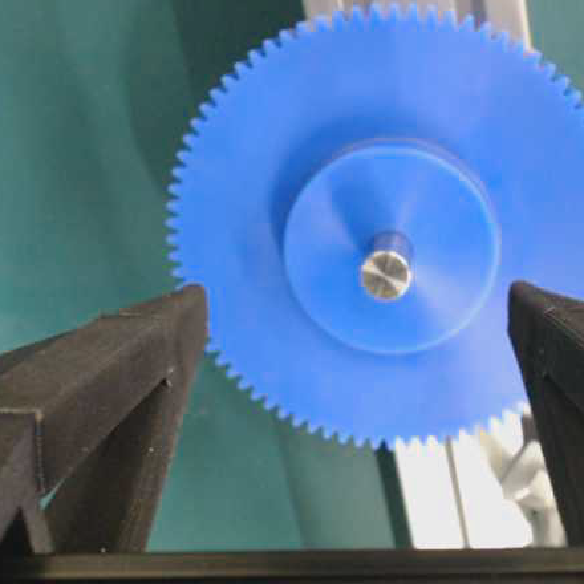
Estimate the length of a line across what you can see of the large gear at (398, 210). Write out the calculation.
Real size: about 12.4 cm
Endpoints: (243, 386), (537, 54)
Apparent size = sqrt((537 - 243)^2 + (386 - 54)^2) = 443 px
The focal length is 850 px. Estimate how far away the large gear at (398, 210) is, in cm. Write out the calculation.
Distance from the camera = focal length * real size / apparent size = 850 * 12.4 / 443 = 23.8 cm
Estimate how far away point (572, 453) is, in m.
0.14
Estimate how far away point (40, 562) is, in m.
0.09
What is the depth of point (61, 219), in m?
0.29
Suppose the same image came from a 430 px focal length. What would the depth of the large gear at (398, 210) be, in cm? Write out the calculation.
Distance from the camera = focal length * real size / apparent size = 430 * 12.4 / 443 = 12.0 cm
